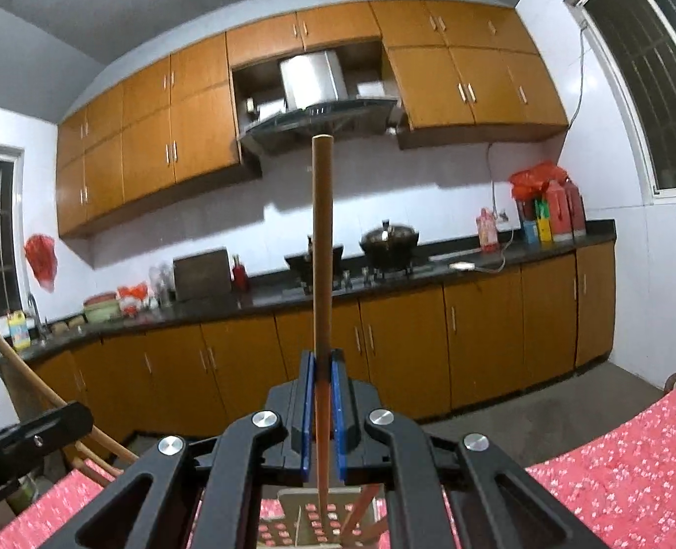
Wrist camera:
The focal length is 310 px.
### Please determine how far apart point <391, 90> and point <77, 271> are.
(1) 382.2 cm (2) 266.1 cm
(2) 266.1 cm

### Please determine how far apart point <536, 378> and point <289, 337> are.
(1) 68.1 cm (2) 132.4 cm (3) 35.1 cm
(2) 132.4 cm

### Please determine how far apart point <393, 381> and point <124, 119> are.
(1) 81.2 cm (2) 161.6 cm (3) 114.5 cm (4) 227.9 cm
(4) 227.9 cm

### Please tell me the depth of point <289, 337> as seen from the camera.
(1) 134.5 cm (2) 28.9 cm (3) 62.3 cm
(1) 134.5 cm

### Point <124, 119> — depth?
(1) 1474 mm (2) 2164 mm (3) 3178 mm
(1) 1474 mm

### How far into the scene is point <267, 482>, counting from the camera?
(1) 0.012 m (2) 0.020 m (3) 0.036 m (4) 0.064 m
(4) 0.064 m

